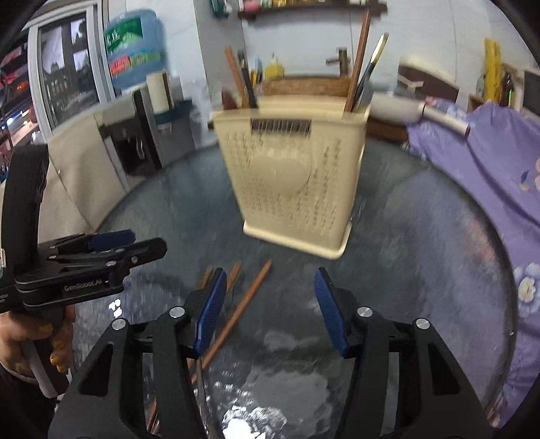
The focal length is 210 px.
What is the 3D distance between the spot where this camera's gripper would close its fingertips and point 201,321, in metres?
0.065

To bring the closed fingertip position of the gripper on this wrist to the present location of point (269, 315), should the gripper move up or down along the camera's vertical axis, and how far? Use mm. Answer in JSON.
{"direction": "down", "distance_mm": 59}

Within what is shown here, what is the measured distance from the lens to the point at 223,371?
147mm

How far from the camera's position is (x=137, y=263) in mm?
134

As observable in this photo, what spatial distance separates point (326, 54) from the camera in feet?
2.612

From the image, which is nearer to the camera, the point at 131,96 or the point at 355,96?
the point at 355,96

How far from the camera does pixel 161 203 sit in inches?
14.33

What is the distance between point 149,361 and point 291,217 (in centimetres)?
22.0

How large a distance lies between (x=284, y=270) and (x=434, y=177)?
0.379 metres

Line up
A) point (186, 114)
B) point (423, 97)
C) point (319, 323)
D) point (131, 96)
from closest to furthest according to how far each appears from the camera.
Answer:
point (319, 323) → point (423, 97) → point (131, 96) → point (186, 114)

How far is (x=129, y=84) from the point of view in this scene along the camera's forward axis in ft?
2.004

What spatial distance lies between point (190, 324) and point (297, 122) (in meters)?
0.145

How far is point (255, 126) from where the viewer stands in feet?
0.532

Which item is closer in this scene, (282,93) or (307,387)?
(307,387)

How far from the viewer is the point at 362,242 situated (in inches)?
9.49

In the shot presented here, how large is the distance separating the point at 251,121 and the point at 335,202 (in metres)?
0.101

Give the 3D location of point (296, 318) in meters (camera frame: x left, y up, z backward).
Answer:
(-0.026, -0.097, -0.182)

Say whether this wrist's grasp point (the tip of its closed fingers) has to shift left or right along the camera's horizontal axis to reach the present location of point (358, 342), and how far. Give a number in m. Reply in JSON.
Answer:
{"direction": "right", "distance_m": 0.032}

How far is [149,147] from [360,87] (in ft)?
2.782

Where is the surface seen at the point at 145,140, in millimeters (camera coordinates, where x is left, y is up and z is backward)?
(514, 319, -706)

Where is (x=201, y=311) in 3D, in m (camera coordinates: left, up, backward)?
(0.028, -0.039, -0.076)

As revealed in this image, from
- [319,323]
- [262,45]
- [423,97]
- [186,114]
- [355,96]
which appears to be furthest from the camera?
[262,45]

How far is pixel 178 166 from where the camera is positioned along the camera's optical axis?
1.587 feet

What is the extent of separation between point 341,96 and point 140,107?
775 mm

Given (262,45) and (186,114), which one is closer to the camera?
(186,114)

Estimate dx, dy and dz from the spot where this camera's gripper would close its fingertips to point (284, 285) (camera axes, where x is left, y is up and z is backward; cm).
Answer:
(-1.5, -3.5, -8.2)

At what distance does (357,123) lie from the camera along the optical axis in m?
0.123
